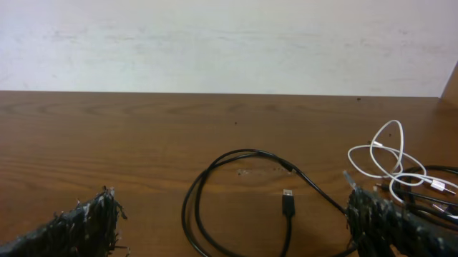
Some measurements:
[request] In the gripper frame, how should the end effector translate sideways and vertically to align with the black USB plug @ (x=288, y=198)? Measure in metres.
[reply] 0.081 metres right / 0.143 metres down
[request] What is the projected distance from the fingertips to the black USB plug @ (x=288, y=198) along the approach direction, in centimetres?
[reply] 17.0 centimetres
